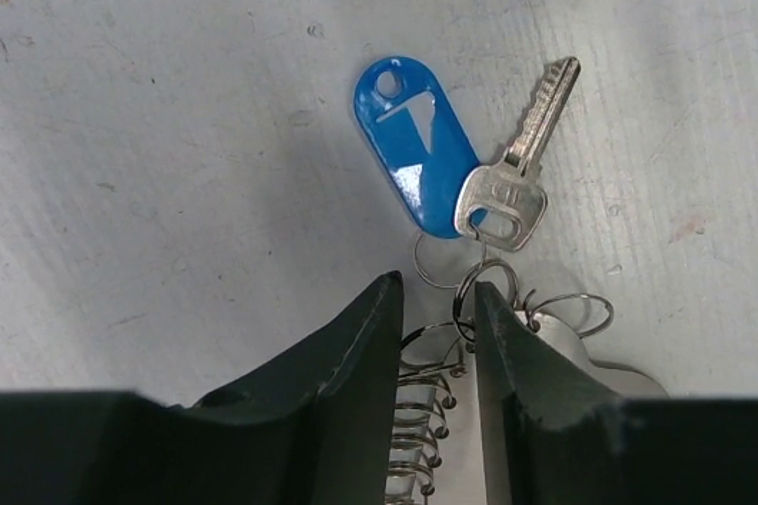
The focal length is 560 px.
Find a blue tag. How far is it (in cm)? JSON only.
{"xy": [426, 156], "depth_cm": 14.5}
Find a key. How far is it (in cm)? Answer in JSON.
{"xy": [504, 188], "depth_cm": 15.2}
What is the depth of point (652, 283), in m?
0.166
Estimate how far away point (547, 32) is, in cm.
14.4
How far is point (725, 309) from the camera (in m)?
0.171
